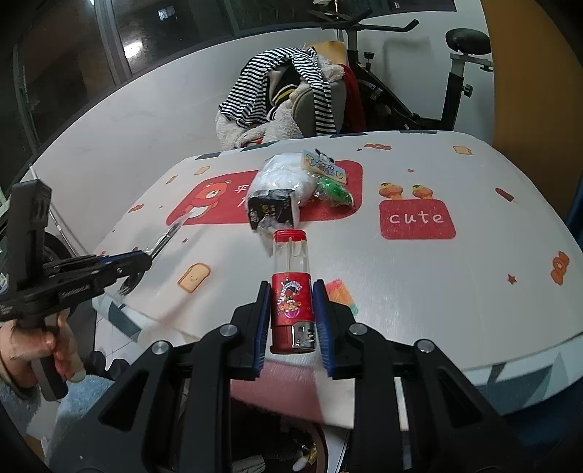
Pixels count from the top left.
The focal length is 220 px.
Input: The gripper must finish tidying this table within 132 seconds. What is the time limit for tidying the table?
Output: The time limit is 132 seconds.
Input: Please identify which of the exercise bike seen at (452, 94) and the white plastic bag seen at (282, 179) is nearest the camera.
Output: The white plastic bag
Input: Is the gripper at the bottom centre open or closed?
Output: It is partly open, with a gap between its two fingers.
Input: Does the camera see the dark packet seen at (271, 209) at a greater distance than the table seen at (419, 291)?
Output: Yes
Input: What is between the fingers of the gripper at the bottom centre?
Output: A small red bottle-like object
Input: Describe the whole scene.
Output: A large table with a white covering and autumn-style prints fills most of the view, with a few plastic-wrapped items on it. A chair draped with clothes and an exercise bike stand behind it. At the left, a person's hand is by a second black device.
